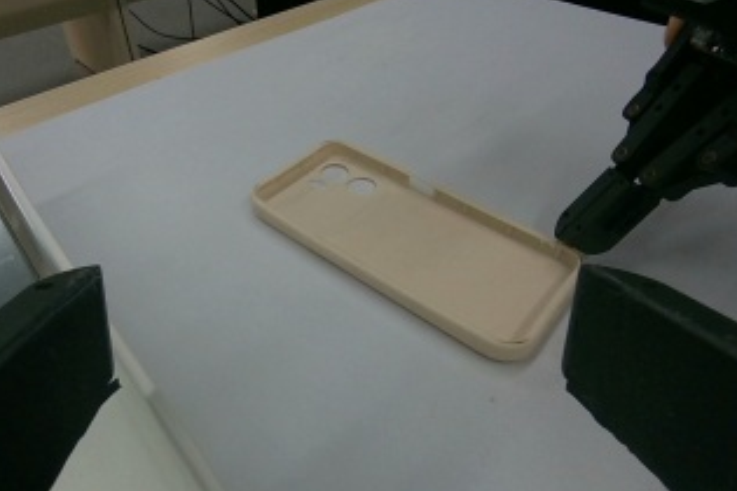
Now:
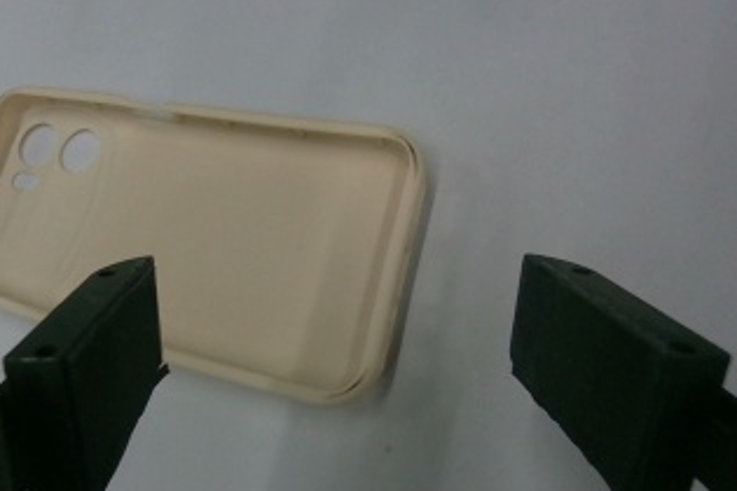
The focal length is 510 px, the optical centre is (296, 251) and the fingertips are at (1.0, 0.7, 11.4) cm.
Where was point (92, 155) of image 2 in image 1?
[368, 192]
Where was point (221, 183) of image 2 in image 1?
[447, 234]
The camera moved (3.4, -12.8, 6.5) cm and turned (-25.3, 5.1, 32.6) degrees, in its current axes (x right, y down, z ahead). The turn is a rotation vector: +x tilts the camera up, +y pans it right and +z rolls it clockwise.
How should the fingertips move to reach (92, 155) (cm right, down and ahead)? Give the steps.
In image 1: (368, 192)
Lens distortion: small
Corrected for the turn = (368, 192) rotated by (25.3, -5.1, -32.6) degrees = (211, -75)
Parallax in y = -75 − 155 = -230 px
Pixels from centre = -75 − 251 = -326 px
Depth = (focal length × move down − pixels from centre × move ahead) / parallax = (510 × (-12.8) − (-326) × 6.5) / (-230) = (-6528 − (-2119)) / (-230) = -4409 / (-230) = 19.2 cm
Right of the camera = (x − centre x) × depth / focal length = (92 − 296) × 19.2 / 510 = -7.7 cm
Down from the camera = (y − centre y) × depth / focal length = (155 − 251) × 19.2 / 510 = -3.6 cm
From the fingertips = (right, down, depth) − fingertips = (-7.7, -3.6, 19.2) − (1.0, 0.7, 11.4) = (-8.7, -4.3, 7.8) cm
Between the fingers? no
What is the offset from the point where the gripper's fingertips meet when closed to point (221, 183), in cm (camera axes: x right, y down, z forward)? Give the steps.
In image 1: (447, 234)
Lens distortion: small
Corrected for the turn = (447, 234) rotated by (25.3, -5.1, -32.6) degrees = (314, -77)
Parallax in y = -77 − 183 = -260 px
Pixels from centre = -77 − 251 = -328 px
Depth = (focal length × move down − pixels from centre × move ahead) / parallax = (510 × (-12.8) − (-328) × 6.5) / (-260) = (-6528 − (-2132)) / (-260) = -4396 / (-260) = 16.9 cm
Right of the camera = (x − centre x) × depth / focal length = (221 − 296) × 16.9 / 510 = -2.5 cm
Down from the camera = (y − centre y) × depth / focal length = (183 − 251) × 16.9 / 510 = -2.3 cm
From the fingertips = (right, down, depth) − fingertips = (-2.5, -2.3, 16.9) − (1.0, 0.7, 11.4) = (-3.5, -3.0, 5.5) cm
Between the fingers? no
